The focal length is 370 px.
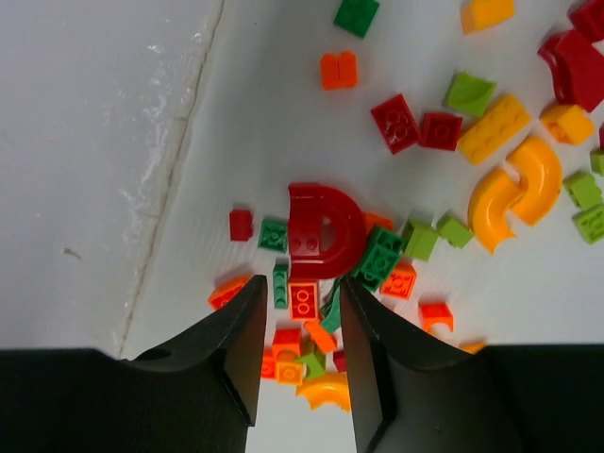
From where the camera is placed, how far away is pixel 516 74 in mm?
171

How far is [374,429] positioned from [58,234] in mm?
207

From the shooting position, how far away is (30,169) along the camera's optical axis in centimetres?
19.7

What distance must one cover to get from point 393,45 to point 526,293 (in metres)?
0.151

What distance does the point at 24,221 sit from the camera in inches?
8.18

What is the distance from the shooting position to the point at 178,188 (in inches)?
7.88

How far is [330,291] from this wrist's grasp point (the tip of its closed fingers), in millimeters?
65

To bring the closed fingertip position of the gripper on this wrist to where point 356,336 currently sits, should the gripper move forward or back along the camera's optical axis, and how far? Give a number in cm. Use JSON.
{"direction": "back", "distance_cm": 4.1}

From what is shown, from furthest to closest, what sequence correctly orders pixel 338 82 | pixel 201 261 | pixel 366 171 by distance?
1. pixel 201 261
2. pixel 366 171
3. pixel 338 82

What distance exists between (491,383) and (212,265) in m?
0.191

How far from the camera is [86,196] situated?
0.201m

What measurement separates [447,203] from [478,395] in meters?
0.165

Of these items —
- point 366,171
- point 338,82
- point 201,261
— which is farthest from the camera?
point 201,261

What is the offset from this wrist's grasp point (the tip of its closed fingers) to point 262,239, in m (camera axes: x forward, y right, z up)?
(0.054, -0.022, 0.017)

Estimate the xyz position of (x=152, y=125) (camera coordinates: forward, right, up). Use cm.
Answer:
(18.6, -7.9, 5.3)

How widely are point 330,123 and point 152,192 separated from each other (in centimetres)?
10.1

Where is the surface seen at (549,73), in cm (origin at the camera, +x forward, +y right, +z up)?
(17.0, 11.1, 7.3)

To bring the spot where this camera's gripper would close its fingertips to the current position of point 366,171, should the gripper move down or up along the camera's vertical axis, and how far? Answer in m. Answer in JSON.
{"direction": "up", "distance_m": 0.052}

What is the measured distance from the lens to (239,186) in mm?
198

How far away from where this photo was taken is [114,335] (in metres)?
0.231

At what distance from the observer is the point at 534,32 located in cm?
16.5

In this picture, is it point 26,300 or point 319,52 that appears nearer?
point 319,52

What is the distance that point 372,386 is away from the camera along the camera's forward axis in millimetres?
83

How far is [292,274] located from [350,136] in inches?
3.03

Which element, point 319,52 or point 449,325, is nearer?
point 319,52

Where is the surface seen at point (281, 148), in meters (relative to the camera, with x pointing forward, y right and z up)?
(0.190, -0.014, 0.042)

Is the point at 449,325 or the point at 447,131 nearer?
the point at 447,131
